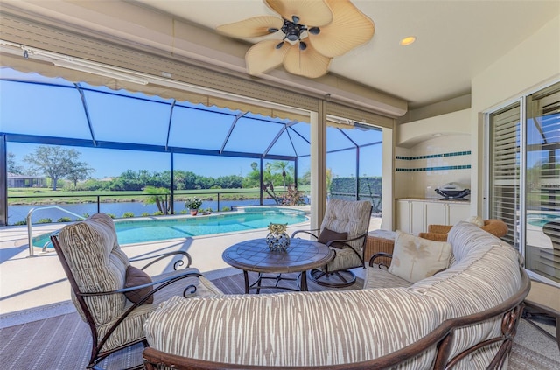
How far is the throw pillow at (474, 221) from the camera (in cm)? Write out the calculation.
Edges: (468, 218), (484, 225)
Physical size ≈ 16.7 cm
Size in pixels = √((484 - 468)² + (225 - 218)²) = 17 px
Focal length ≈ 240 px
Depth = focal length × physical size / size in pixels = 240 × 16.7 / 17 = 235.8 cm
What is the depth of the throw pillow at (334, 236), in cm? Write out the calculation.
Edges: (317, 238), (346, 245)
Physical size ≈ 36.8 cm
Size in pixels = √((346 - 317)² + (245 - 238)²) = 30 px
Depth = focal length × physical size / size in pixels = 240 × 36.8 / 30 = 294.4 cm
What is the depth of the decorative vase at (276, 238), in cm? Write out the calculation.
Edges: (277, 223), (277, 250)
Physical size ≈ 27.0 cm
Size in pixels = 250 - 223 = 27 px
Depth = focal length × physical size / size in pixels = 240 × 27.0 / 27 = 240.0 cm
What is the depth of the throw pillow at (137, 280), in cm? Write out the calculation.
Edges: (134, 266), (134, 303)
Physical size ≈ 24.7 cm
Size in pixels = 303 - 266 = 37 px
Depth = focal length × physical size / size in pixels = 240 × 24.7 / 37 = 160.2 cm
